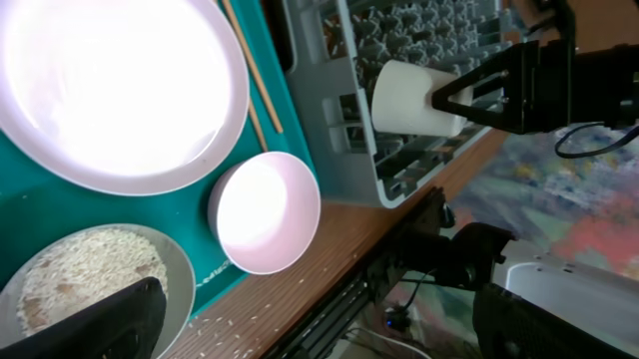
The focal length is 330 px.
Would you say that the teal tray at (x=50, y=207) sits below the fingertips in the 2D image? No.
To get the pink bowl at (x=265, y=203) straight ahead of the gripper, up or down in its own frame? Down.
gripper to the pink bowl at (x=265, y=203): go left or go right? Left.
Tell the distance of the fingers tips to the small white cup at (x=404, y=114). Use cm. 25.4 cm.
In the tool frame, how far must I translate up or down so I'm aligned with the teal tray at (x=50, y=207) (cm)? Down: 4.9 cm.
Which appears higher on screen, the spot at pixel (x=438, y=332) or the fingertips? The fingertips.
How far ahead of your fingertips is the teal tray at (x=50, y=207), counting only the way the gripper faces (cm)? 13.1 cm.
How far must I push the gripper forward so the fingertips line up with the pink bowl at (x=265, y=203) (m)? 0.237 m.
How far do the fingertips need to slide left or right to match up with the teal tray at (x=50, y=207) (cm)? Left: 19.8 cm.
